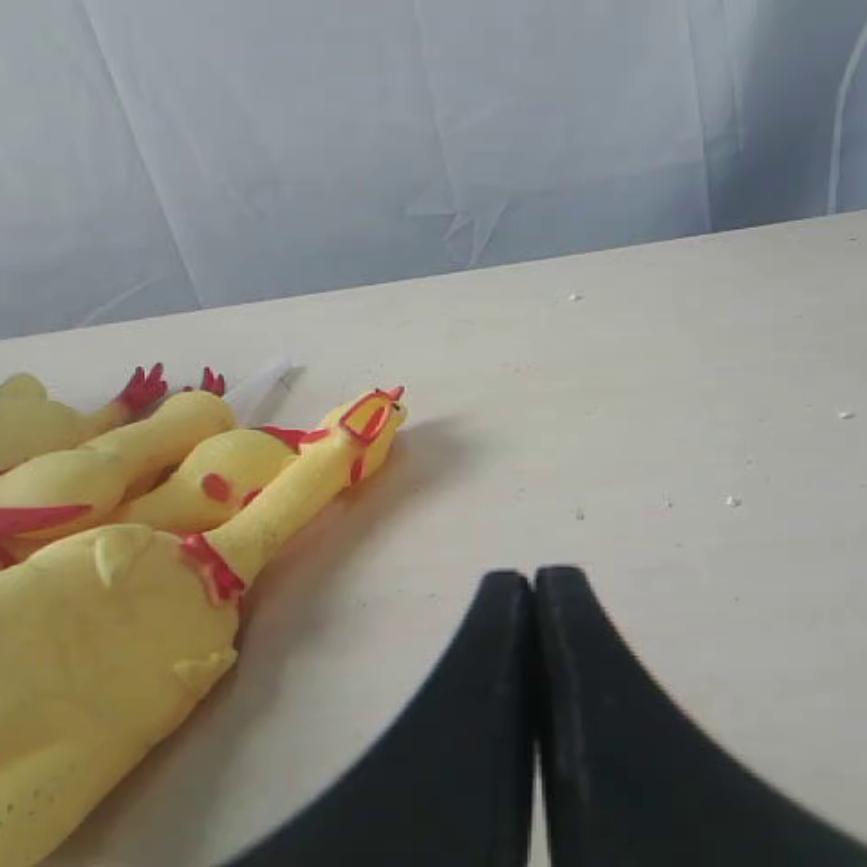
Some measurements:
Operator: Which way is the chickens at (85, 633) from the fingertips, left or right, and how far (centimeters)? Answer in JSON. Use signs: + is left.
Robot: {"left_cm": 15}
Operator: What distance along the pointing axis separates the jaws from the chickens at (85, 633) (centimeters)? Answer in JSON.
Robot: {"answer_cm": 16}
